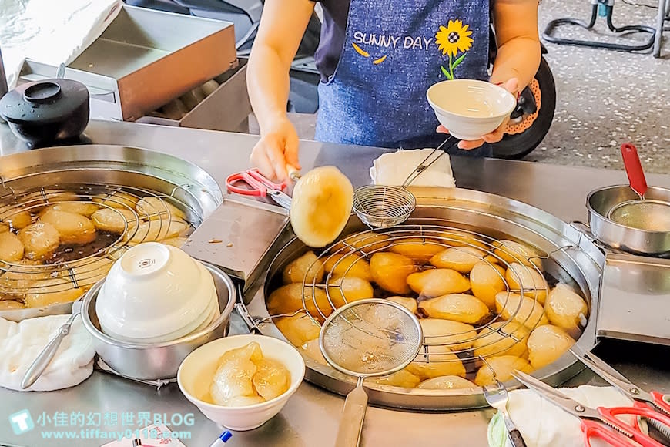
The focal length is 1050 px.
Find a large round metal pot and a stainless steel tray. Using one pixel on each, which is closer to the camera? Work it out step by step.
Large round metal pot: pixel (478, 219), depth ≈ 136.8 cm
Stainless steel tray: pixel (146, 62), depth ≈ 209.4 cm
Compare the depths: 136.8 < 209.4
Closer: large round metal pot
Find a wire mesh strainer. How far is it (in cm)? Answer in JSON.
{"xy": [393, 196], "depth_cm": 135.7}
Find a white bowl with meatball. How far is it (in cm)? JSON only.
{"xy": [246, 390], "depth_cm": 101.9}
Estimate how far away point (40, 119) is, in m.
1.46
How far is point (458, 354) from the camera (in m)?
1.16
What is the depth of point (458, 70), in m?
1.50
